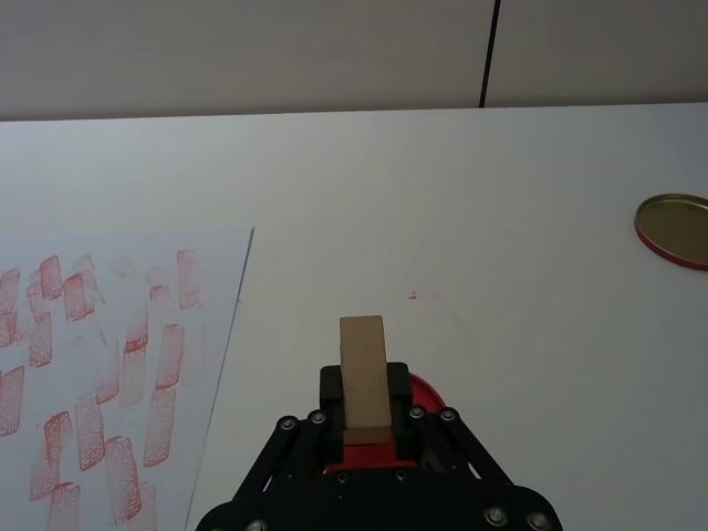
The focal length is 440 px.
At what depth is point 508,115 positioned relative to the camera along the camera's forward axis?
356 millimetres

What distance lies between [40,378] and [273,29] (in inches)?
11.43

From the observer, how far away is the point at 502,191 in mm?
305

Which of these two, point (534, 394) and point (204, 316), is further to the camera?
point (204, 316)

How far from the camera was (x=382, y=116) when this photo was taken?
368mm

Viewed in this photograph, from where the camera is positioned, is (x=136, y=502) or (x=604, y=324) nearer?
(x=136, y=502)

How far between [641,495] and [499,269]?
0.131 metres

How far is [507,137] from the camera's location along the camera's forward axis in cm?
33.9

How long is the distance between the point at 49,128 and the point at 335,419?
1.325 feet

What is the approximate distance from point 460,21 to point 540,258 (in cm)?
19.1

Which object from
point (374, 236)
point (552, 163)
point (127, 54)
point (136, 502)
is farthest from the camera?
point (127, 54)

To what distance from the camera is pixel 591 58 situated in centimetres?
33.8

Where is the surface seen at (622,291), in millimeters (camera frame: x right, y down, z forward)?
(157, 15, 251)

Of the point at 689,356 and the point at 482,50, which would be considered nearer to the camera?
the point at 689,356

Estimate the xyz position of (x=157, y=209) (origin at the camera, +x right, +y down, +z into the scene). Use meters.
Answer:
(-0.143, -0.041, 0.318)

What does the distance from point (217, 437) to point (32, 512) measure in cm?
8.6

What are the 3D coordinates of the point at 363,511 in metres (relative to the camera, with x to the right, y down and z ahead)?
(0.002, 0.058, 0.102)

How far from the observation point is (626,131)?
1.096 feet

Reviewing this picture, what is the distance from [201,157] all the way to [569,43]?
30.0 cm

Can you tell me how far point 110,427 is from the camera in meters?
0.222

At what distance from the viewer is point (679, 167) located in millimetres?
308

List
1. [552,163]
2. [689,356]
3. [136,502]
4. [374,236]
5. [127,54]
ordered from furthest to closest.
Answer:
[127,54] > [552,163] > [374,236] > [689,356] > [136,502]

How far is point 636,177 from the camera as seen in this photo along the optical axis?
0.304 metres
